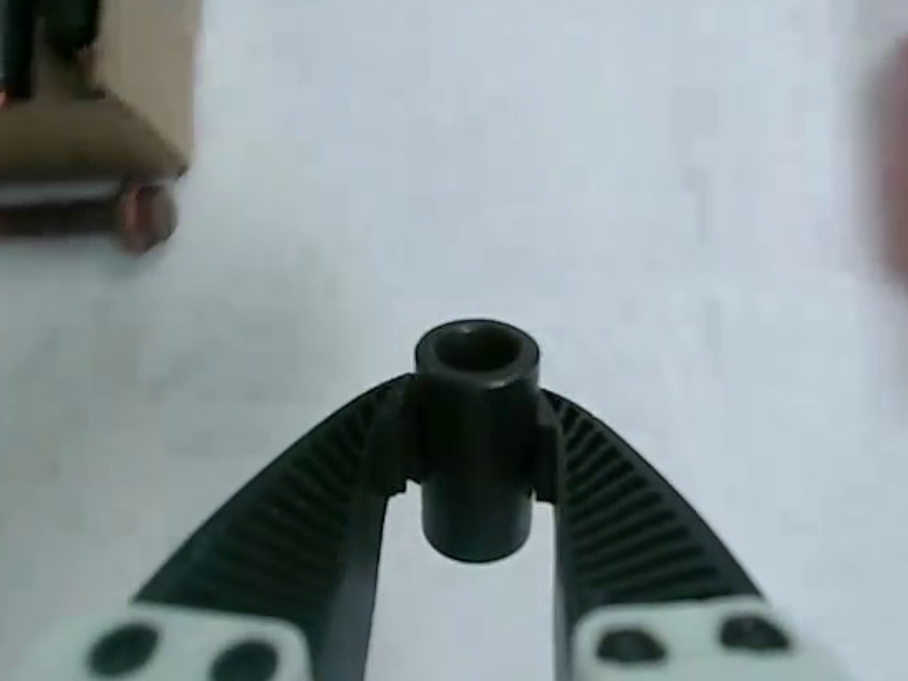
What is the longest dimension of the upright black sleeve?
Roughly 4.3 centimetres at its longest.
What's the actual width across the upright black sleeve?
It's about 2.6 centimetres across.
